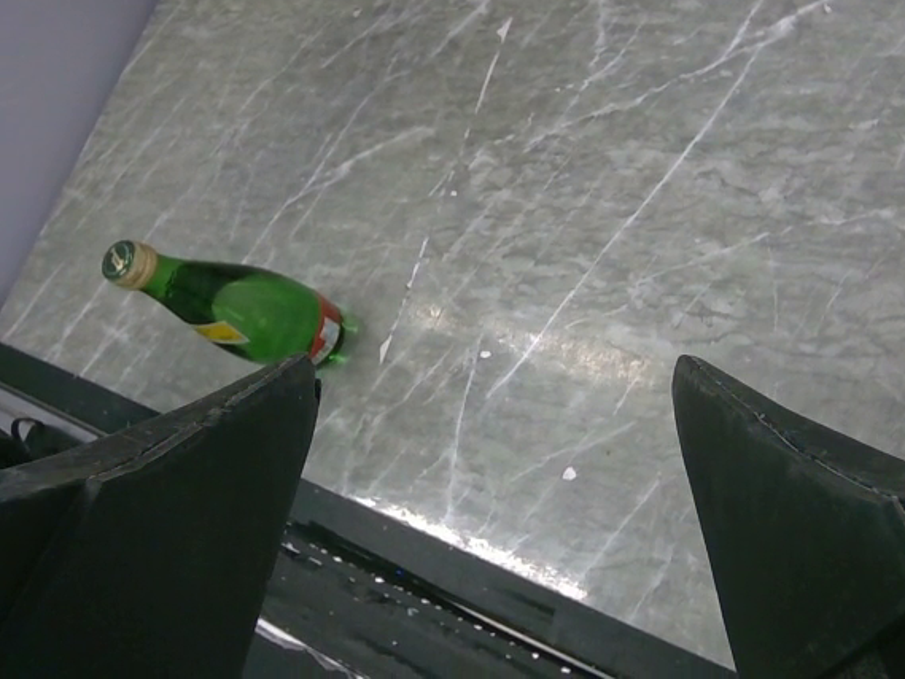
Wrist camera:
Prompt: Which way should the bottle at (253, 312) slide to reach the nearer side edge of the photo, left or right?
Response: left

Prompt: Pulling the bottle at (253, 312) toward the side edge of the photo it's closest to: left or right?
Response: left

